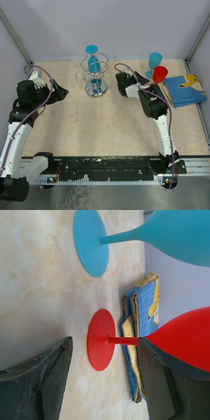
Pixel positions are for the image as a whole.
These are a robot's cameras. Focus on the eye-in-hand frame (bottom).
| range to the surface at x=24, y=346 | 11.2 cm. |
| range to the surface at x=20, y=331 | 10.9 cm. |
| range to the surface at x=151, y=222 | 15.1 cm. |
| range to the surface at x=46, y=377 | 8.4 cm. |
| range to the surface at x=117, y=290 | 25.2 cm. |
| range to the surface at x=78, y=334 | 16.6 cm. |
